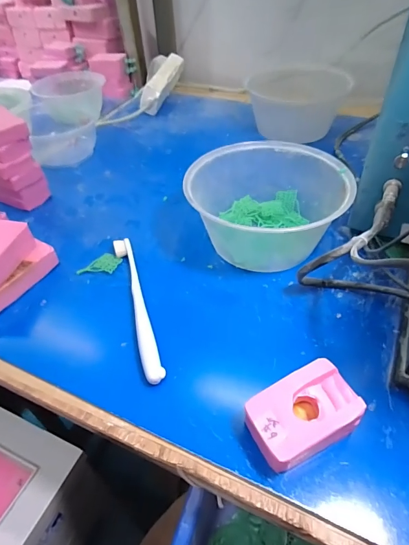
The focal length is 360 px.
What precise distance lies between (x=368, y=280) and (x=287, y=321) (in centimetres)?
10.1

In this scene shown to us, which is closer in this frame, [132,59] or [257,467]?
[257,467]

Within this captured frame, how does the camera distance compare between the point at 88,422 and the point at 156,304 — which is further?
the point at 156,304

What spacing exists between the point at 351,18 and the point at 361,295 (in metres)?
0.516

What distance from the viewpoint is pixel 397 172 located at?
33.7 cm

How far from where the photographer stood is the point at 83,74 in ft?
2.338

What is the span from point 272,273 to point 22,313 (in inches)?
10.06

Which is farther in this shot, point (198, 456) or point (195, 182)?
point (195, 182)

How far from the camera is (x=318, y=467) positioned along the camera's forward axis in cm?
24.8

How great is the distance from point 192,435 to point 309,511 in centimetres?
9.0

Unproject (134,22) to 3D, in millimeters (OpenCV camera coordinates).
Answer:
(-136, -484, 702)

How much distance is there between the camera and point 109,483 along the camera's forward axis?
52.9 cm

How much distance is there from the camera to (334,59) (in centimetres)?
63.8

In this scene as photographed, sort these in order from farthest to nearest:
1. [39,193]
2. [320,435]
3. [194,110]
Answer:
[194,110] > [39,193] > [320,435]

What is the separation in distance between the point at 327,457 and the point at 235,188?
30.2 cm

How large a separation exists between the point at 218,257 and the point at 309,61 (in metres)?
0.490

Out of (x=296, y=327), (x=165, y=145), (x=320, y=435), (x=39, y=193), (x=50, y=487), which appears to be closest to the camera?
(x=320, y=435)

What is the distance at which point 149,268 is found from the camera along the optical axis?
38.5 cm

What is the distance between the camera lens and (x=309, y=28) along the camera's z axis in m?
0.648

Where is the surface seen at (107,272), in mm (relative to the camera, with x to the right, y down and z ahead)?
(-104, 0, 389)

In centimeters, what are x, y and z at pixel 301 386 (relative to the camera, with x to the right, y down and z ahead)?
(6.9, 8.0, 25.5)

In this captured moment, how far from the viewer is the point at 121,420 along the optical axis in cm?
28.0

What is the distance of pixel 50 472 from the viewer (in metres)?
0.395
